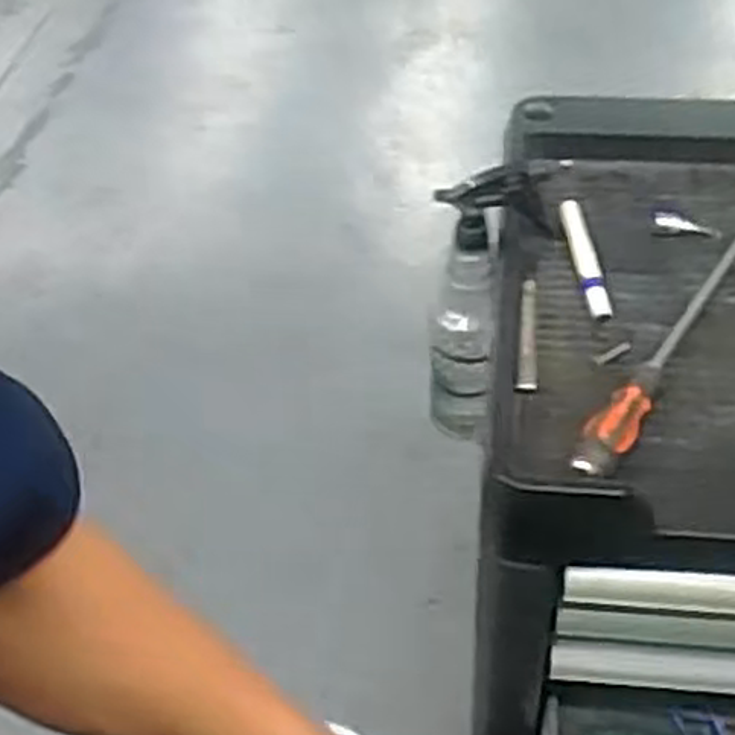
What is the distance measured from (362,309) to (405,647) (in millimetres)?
643

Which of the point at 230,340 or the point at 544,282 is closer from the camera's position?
the point at 544,282

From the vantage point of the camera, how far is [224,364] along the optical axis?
2145 millimetres

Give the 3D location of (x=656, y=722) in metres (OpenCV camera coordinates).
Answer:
(0.258, 0.316, 0.949)

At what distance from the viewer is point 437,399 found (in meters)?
1.070

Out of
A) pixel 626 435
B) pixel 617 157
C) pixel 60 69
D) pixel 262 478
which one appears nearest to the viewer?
pixel 626 435

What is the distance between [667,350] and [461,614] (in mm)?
1077

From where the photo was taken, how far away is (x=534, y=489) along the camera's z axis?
72.5 centimetres

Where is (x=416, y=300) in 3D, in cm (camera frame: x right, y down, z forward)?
(9.1, -12.4, 203.1)

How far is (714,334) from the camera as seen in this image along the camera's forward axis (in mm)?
849

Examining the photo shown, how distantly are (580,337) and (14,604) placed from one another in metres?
0.535

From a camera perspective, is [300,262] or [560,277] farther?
[300,262]

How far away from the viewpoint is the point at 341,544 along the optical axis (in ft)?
6.350

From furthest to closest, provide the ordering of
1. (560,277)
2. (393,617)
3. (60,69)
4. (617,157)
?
(60,69) > (393,617) > (617,157) > (560,277)

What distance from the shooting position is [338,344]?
2.071 metres

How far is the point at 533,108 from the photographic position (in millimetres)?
998

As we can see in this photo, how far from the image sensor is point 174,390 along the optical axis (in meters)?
2.151

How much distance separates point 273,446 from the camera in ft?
6.780

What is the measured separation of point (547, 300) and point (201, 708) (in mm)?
492

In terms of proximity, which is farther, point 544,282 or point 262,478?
point 262,478

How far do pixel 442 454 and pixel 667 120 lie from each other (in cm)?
96.2

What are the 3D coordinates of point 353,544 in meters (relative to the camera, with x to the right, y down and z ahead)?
(-0.025, 0.316, 1.925)

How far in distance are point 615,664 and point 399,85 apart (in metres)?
1.653
